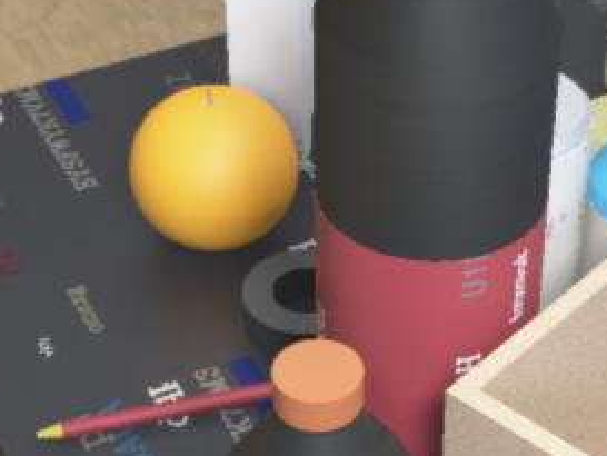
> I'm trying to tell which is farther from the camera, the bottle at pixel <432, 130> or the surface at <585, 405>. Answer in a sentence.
The surface at <585, 405> is deeper.
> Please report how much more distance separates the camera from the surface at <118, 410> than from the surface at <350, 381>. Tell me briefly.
Roughly 8.9 in.
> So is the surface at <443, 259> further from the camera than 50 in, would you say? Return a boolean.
False
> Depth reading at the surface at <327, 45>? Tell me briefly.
Depth: 26.0 in.
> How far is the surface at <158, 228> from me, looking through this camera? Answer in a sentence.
The camera is 36.1 in from the surface at <158, 228>.
